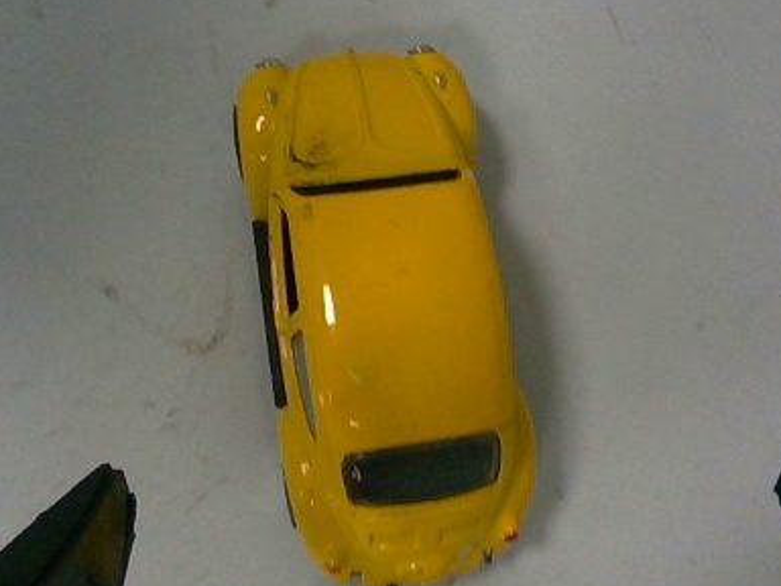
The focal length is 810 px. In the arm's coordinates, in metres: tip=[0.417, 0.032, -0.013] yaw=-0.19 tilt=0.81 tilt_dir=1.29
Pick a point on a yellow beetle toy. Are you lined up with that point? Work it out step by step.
Yellow beetle toy: pixel (383, 324)
Where the gripper would land, going straight down: (386, 483)
Error right in the picture: about -0.001 m
Error up in the picture: about 0.025 m
Picture right, in the arm's axes = (cos(yaw), sin(yaw)) = (cos(-0.19), sin(-0.19)) = (0.982, -0.189)
Picture up, in the arm's axes = (-sin(yaw), cos(yaw)) = (0.189, 0.982)
Move = error right * picture right + error up * picture up = -0.001 * (0.982, -0.189) + 0.025 * (0.189, 0.982) = (0.004, 0.025) m
New position = tip + move = (0.417, 0.032) + (0.004, 0.025) = (0.421, 0.057) m
Length of the move = sqrt(0.004^2 + 0.025^2) = 0.025 m
Lined up (within 0.02 m)? 0.025 >= 0.02, so no
